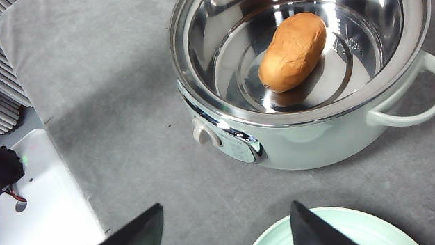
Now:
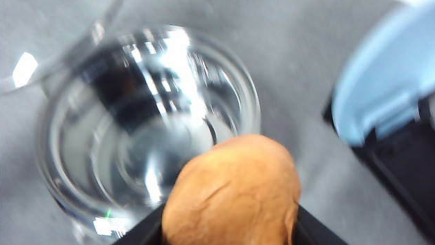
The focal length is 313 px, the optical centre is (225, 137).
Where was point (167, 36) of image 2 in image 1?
out of view
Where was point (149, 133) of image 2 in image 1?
hidden
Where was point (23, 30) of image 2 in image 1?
out of view
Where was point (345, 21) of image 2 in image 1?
out of view
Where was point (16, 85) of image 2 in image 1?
[150, 3]
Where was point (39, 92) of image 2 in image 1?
[170, 11]
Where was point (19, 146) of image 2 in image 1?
[147, 58]
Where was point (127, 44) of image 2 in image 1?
out of view
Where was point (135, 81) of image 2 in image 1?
out of view
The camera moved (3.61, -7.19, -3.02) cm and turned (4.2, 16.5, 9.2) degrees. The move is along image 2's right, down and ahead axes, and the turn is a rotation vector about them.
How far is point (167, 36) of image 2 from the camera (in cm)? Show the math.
Same point in image 1: out of view, so can't triangulate
Depth: about 37.1 cm
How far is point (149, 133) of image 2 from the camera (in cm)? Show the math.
Same point in image 1: hidden, so can't triangulate
Depth: about 44.2 cm
